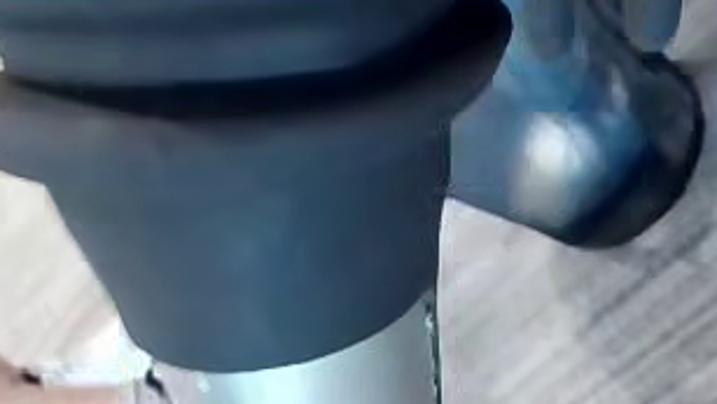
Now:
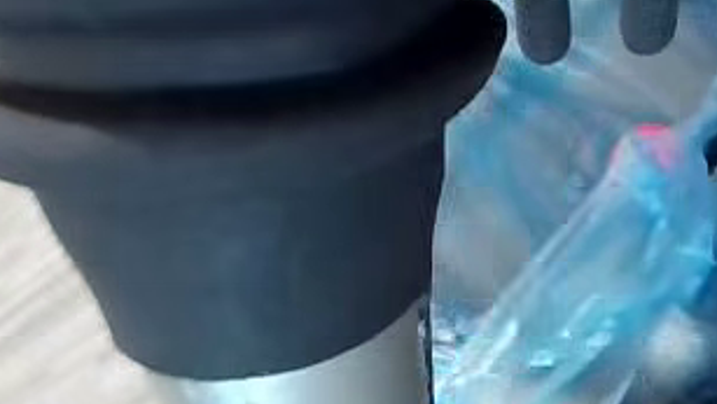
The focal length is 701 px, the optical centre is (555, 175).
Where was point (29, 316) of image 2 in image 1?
[77, 321]
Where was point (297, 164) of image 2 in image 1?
on the gripper
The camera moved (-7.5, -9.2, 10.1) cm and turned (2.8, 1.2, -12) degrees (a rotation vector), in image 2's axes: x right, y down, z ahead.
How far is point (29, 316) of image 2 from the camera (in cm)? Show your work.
Same point in image 1: (77, 321)
Lens distortion: small
With the camera's turn undone = (77, 321) rotated by (-2.8, -1.2, 12) degrees = (27, 252)
Parallax in y = 252 - 316 = -64 px
Pixels from centre = 252 - 175 = 77 px
Depth = (focal length * move down - pixels from centre * move ahead) / parallax = (701 * (-9.2) - 77 * 10.1) / (-64) = (-6449.2 - 777.7) / (-64) = -7226.9 / (-64) = 112.9 cm
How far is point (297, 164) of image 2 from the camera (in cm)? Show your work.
Same point in image 1: it moves with the camera, so can't triangulate
Depth: about 5.3 cm
